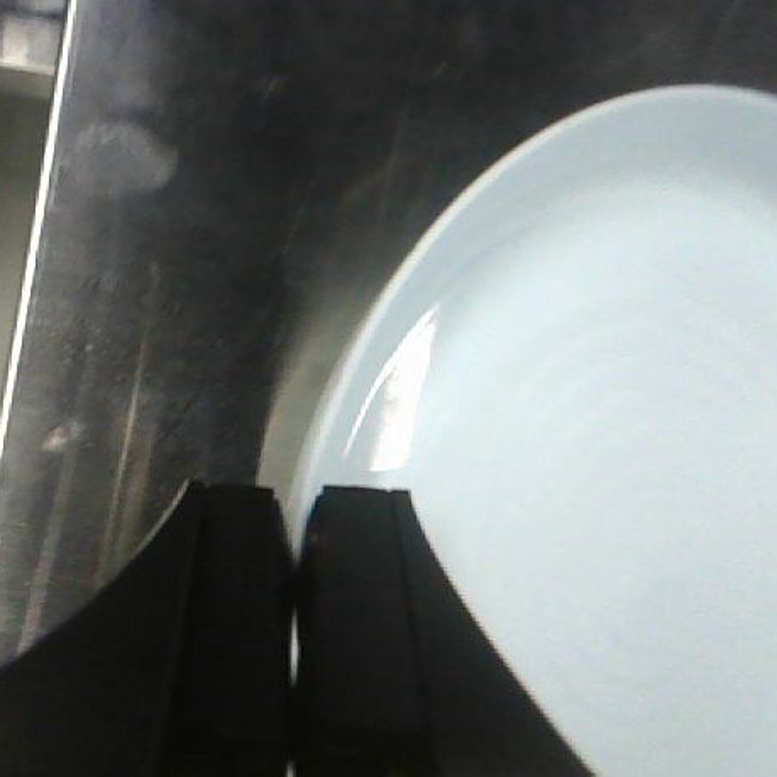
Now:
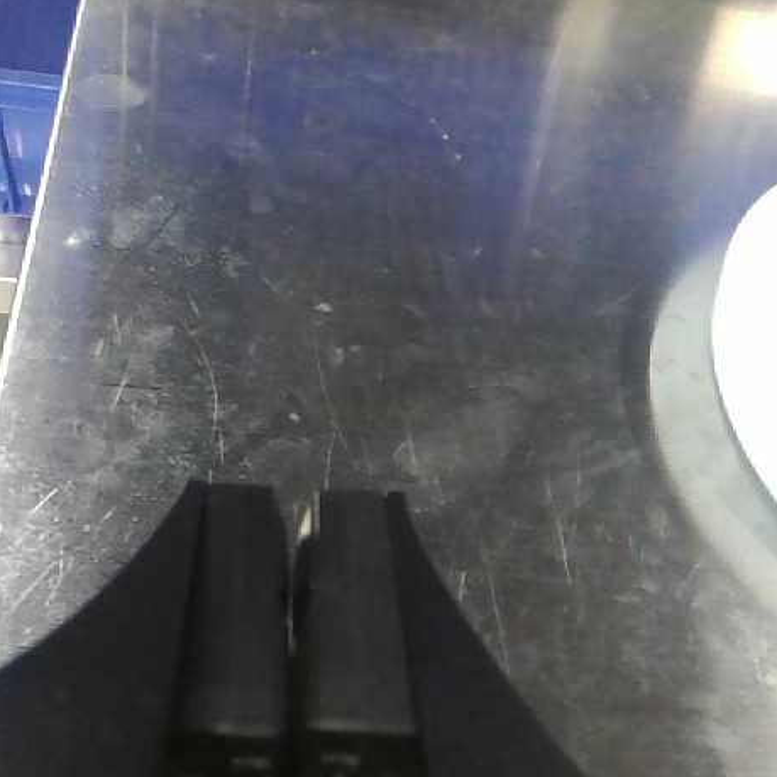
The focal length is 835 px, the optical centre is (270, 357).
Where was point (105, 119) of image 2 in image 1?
[108, 219]
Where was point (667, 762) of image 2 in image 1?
out of view
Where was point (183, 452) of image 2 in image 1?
hidden
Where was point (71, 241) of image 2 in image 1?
[56, 440]
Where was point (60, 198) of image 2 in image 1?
[41, 365]
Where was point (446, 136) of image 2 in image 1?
hidden
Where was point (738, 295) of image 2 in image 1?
out of view
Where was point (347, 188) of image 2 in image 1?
hidden
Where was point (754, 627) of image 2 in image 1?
out of view
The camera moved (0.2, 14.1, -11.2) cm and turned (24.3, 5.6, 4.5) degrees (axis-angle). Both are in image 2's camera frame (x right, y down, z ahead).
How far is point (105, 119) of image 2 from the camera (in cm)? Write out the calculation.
Same point in image 1: (108, 219)
Lens distortion: small
Corrected for the turn = (108, 219) rotated by (-24.3, -5.6, -4.5) degrees = (19, 598)
Disparity in y = 598 − 119 = 479 px
Pixels from centre = 598 − 357 = 241 px
Depth = (focal length × move down − pixels from centre × move ahead) / disparity = (835 × 14.1 − 241 × (-11.2)) / 479 = (11773.5 − (-2699.2)) / 479 = 14472.7 / 479 = 30.2 cm
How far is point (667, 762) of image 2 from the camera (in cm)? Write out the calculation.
Same point in image 1: out of view, so can't triangulate
Depth ≈ 21.8 cm
